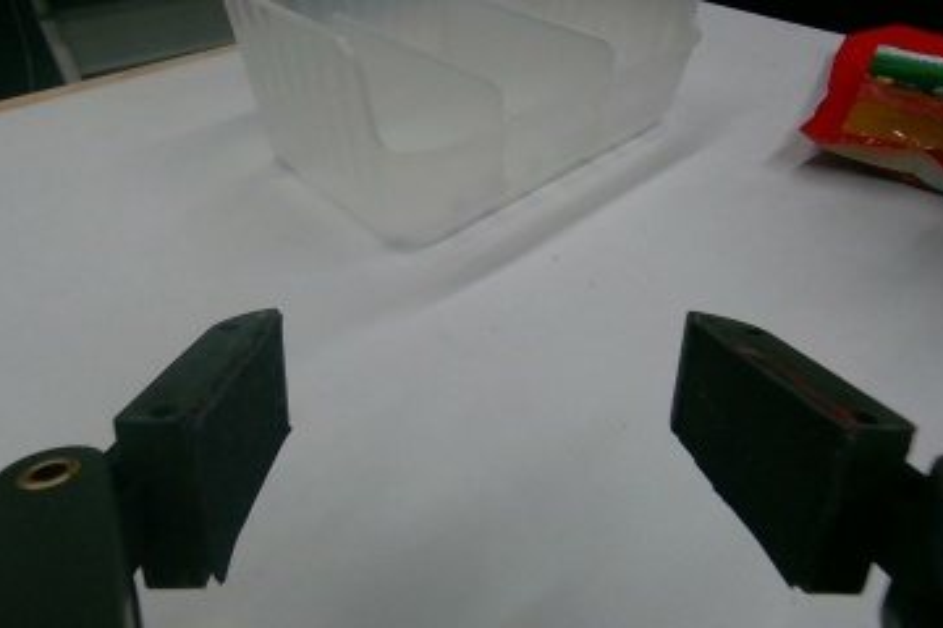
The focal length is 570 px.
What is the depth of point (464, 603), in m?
0.153
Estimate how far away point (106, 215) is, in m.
0.283
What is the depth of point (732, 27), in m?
0.472
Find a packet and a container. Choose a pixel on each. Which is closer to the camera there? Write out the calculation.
Packet: pixel (907, 111), depth ≈ 31.5 cm
Container: pixel (462, 105), depth ≈ 25.8 cm
Compare the depths: 25.8 < 31.5
Closer: container
